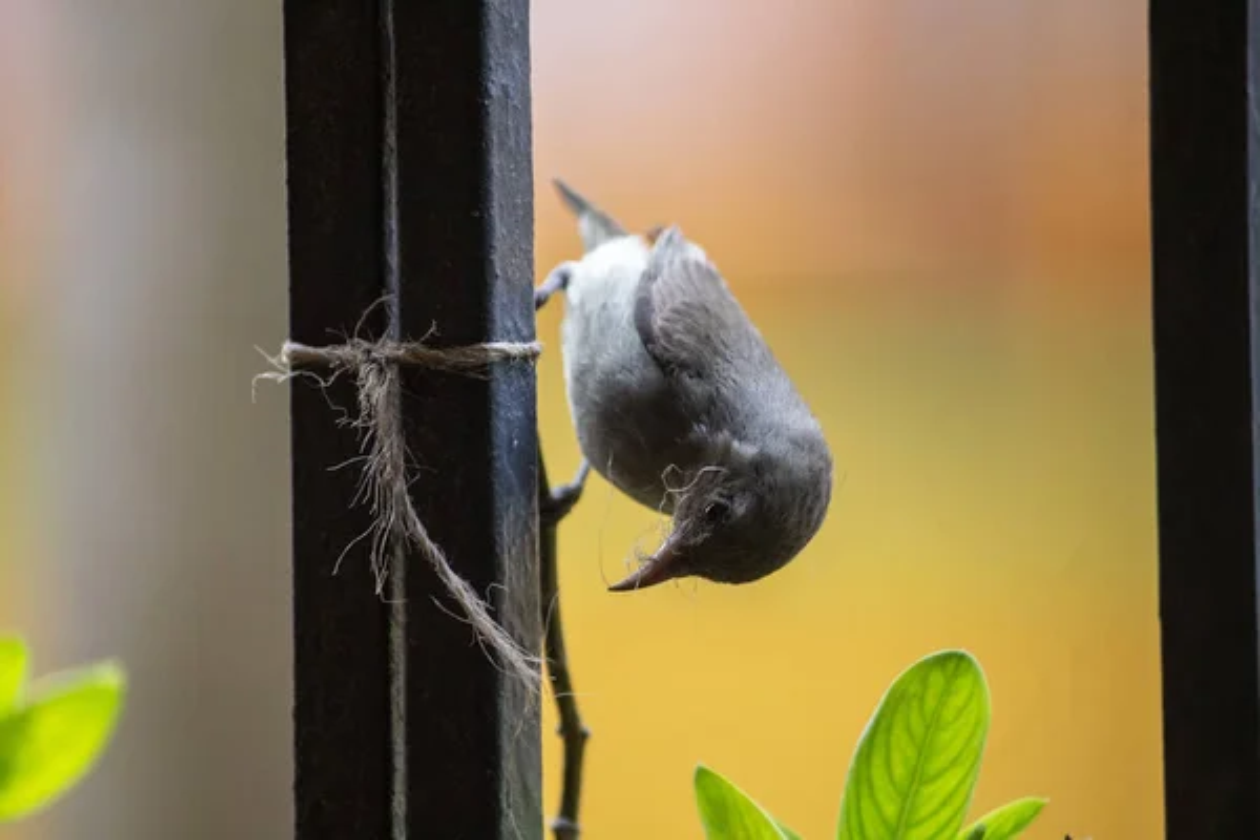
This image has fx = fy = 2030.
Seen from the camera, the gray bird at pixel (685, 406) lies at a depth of 371 mm.
